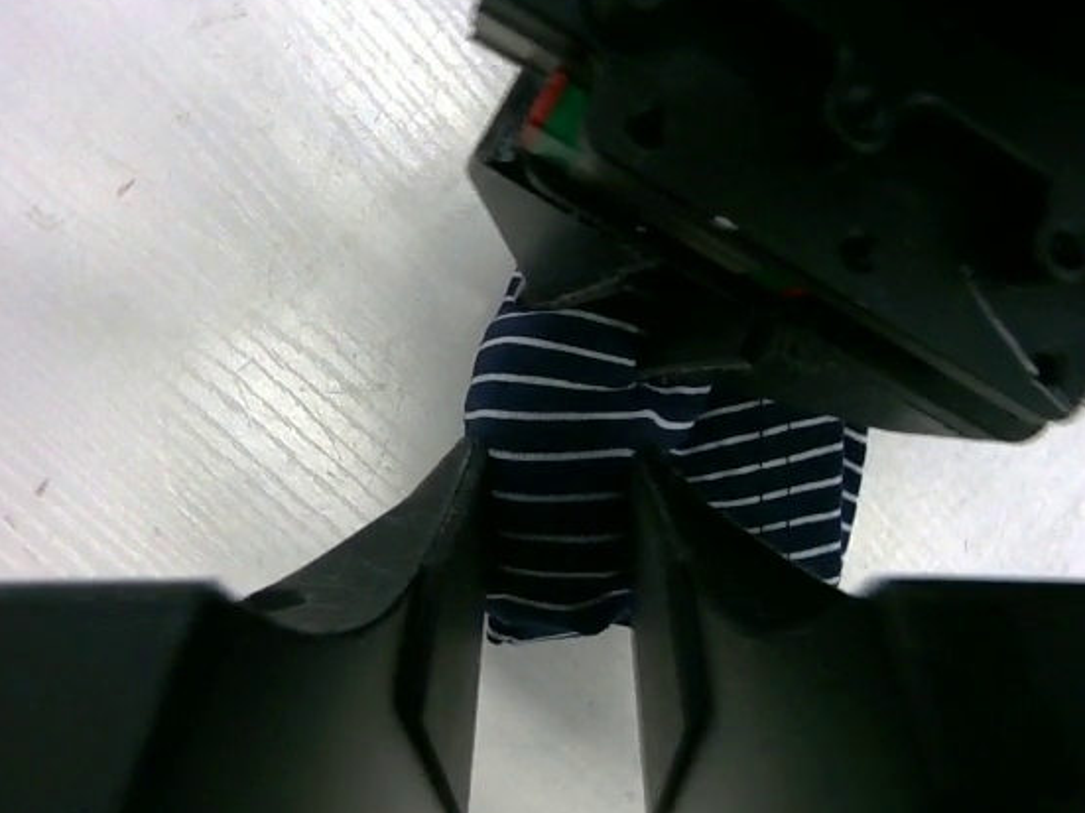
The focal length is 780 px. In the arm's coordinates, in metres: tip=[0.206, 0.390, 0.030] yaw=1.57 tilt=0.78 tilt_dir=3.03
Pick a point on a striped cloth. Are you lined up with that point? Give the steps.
Striped cloth: pixel (558, 406)
Where the gripper would land if lowered straight down: (545, 443)
Offset right in the picture ≈ 0.001 m
Offset up in the picture ≈ 0.009 m
Picture right, in the arm's axes = (cos(yaw), sin(yaw)) = (cos(1.57), sin(1.57)) = (0.001, 1.000)
Picture up, in the arm's axes = (-sin(yaw), cos(yaw)) = (-1.000, 0.001)
Move = offset right × picture right + offset up × picture up = 0.001 × (0.001, 1.000) + 0.009 × (-1.000, 0.001) = (-0.009, 0.001) m
New position = tip + move = (0.206, 0.390) + (-0.009, 0.001) = (0.197, 0.391) m
Distance to move = √((-0.009)² + 0.001²) = 0.009 m
Lined up (within 0.02 m)? 0.009 < 0.02, so yes
